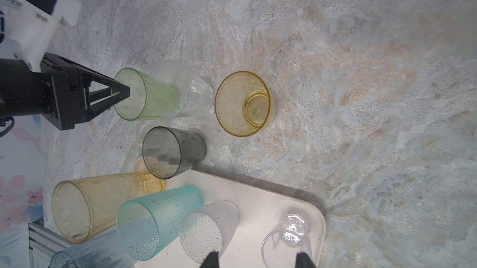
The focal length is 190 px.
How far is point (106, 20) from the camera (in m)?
0.40
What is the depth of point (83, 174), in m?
0.47
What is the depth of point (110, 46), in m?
0.40
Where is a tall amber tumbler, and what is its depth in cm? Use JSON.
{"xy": [87, 201], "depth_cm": 25.2}
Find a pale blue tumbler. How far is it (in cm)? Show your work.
Location: (150, 216)
Edges: (142, 196), (175, 238)
Size in the image = sqrt((175 - 142)^2 + (238 - 196)^2) = 53 px
Actual size ≈ 7.2 cm
Distance from the camera = focal length * actual size / size in the image = 190 * 7.2 / 53 = 25.8 cm
